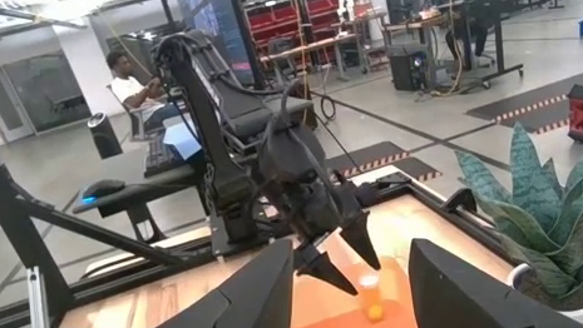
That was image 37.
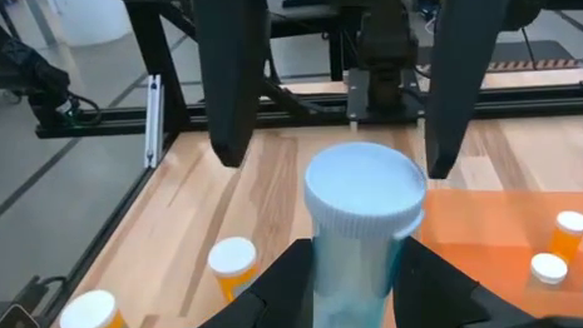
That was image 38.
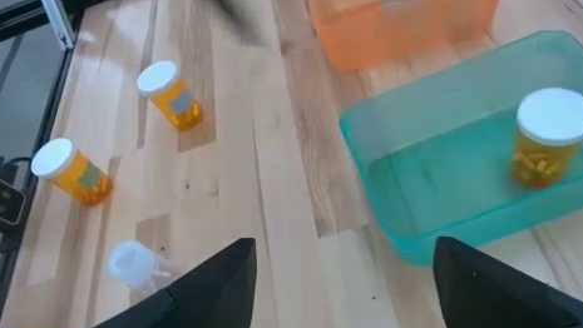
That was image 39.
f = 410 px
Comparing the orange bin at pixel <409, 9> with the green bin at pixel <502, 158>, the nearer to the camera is the green bin.
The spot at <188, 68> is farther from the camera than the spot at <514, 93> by 0.19 m.
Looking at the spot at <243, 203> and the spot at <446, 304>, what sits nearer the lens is the spot at <446, 304>.
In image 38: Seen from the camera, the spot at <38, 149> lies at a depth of 2.62 m.
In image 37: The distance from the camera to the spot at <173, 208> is 3.36 m.
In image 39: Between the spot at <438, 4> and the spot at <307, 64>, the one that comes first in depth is the spot at <438, 4>.
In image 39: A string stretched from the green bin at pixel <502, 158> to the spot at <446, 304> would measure 0.28 m.
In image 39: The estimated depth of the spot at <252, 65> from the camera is 0.50 m.
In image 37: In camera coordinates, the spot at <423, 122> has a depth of 4.32 m.
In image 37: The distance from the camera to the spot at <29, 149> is 5.27 m.
